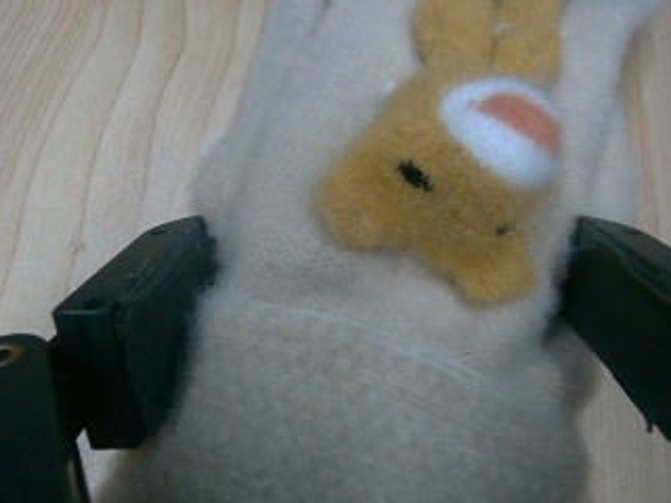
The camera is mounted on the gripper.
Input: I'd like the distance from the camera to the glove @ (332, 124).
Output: 8.1 cm
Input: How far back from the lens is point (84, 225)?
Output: 12.2 cm
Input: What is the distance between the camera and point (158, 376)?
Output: 7.1 cm
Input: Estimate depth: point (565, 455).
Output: 6.6 cm
